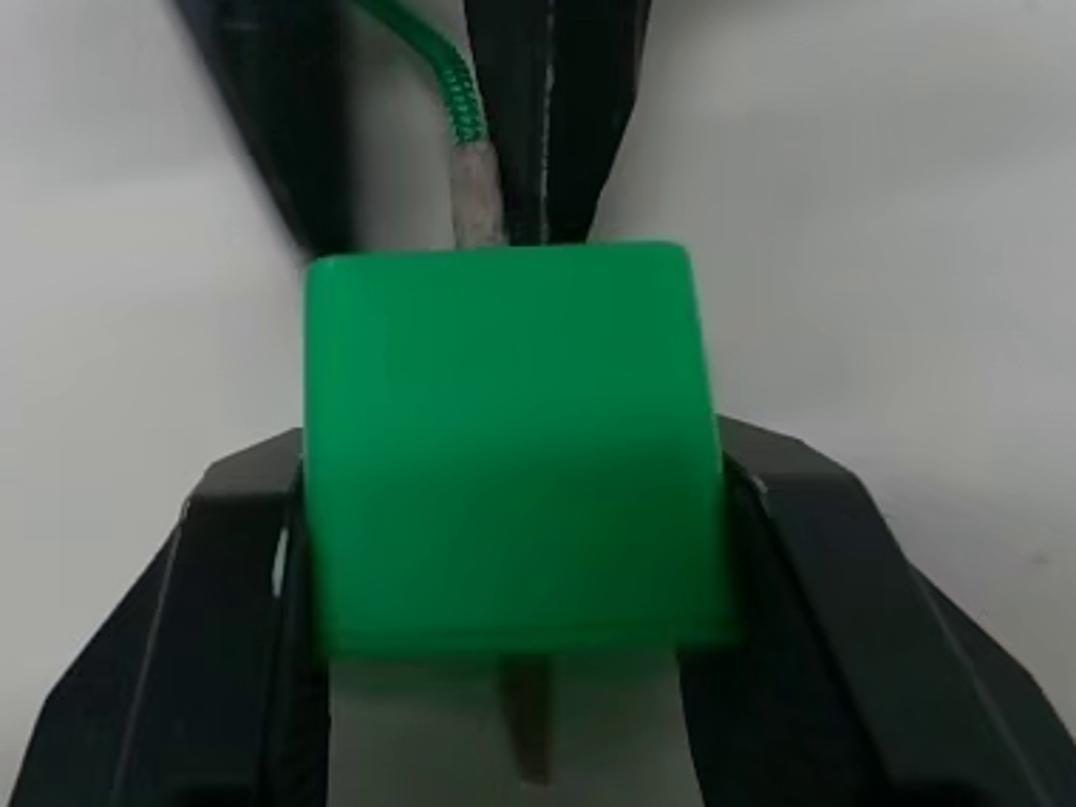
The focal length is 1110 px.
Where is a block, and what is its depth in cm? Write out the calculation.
Position in the image: (513, 479)
Endpoints: (307, 460), (717, 442)
Apparent size = sqrt((717 - 307)^2 + (460 - 442)^2) = 410 px
Actual size: about 2.8 cm
Depth = focal length * actual size / apparent size = 1110 * 2.8 / 410 = 7.6 cm
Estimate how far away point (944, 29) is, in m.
0.114
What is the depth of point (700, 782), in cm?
8.2
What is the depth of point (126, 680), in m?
0.065
